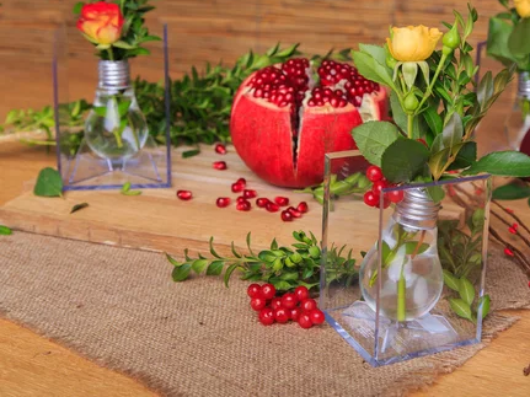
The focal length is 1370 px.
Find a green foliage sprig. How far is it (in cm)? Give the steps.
Pixel: (272, 263)
Opposite edges: (171, 263), (355, 263)
Size in pixels = 355 - 171 = 184 px
Physical size ~ 11.0 cm
Distance from the camera = focal length * physical size / size in pixels = 1370 * 11.0 / 184 = 81.9 cm
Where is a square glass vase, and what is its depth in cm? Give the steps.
Pixel: (403, 264)
Opposite edges: (357, 151), (421, 355)
Size in pixels = sqrt((421 - 357)**2 + (355 - 151)**2) = 214 px
Physical size ~ 11.8 cm
Distance from the camera = focal length * physical size / size in pixels = 1370 * 11.8 / 214 = 75.5 cm
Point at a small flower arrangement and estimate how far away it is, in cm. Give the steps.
Pixel: (433, 107)
Opposite edges: (403, 28), (462, 173)
Size in pixels = sqrt((462 - 403)**2 + (173 - 28)**2) = 157 px
Physical size ~ 8.3 cm
Distance from the camera = focal length * physical size / size in pixels = 1370 * 8.3 / 157 = 72.4 cm
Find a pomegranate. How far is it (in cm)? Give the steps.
Pixel: (301, 118)
Opposite edges: (235, 148), (376, 84)
Size in pixels = sqrt((376 - 235)**2 + (148 - 84)**2) = 155 px
Physical size ~ 11.0 cm
Distance from the camera = focal length * physical size / size in pixels = 1370 * 11.0 / 155 = 97.2 cm
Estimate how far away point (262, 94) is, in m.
0.970
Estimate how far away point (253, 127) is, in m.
0.970
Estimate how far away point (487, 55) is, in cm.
106.7
